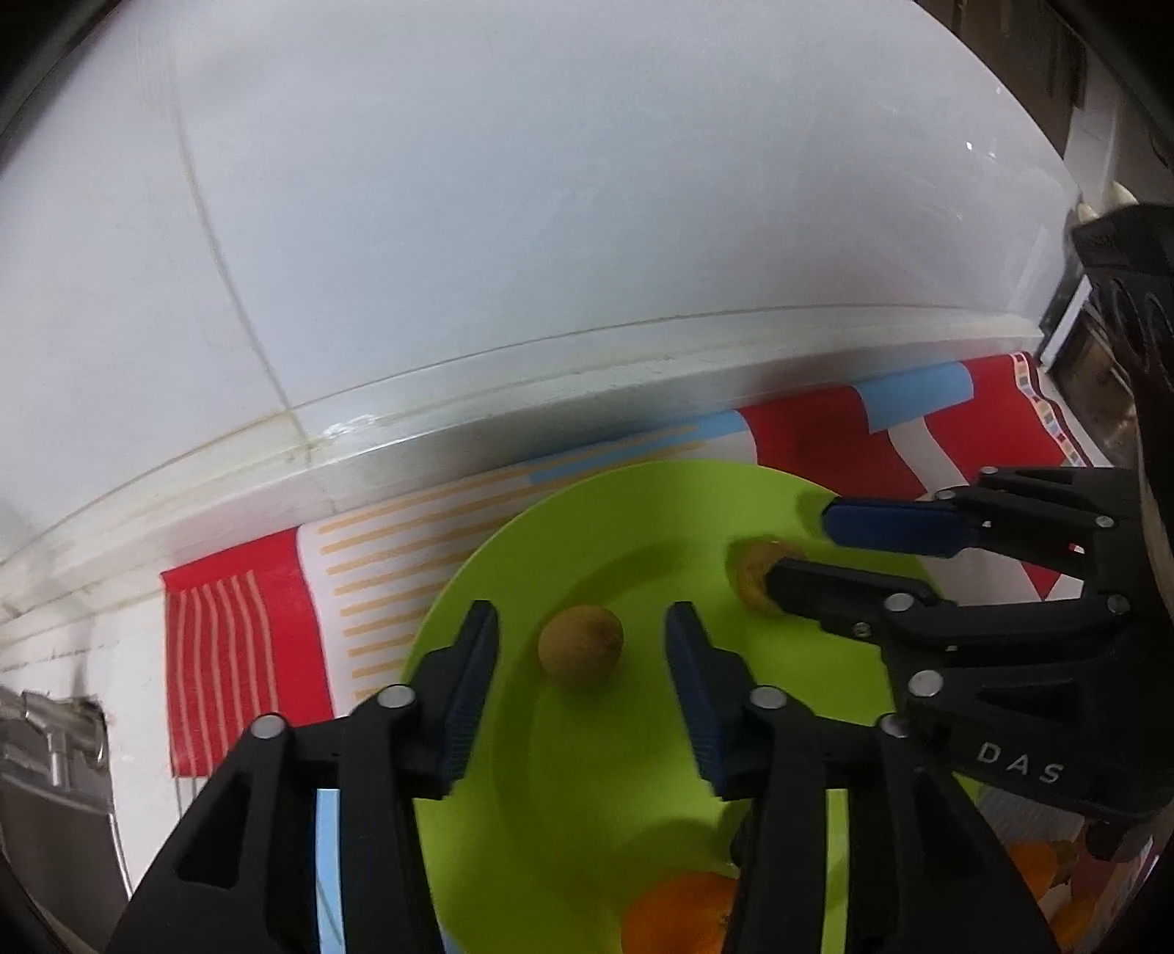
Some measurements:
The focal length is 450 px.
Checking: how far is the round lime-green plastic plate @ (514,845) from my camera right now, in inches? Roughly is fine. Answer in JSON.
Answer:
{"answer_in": 4}
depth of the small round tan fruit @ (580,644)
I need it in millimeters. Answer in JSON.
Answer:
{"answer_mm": 129}
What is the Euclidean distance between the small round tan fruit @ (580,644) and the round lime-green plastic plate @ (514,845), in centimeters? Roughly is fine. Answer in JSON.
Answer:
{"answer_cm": 7}
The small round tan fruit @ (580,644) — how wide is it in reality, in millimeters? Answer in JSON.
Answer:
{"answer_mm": 26}
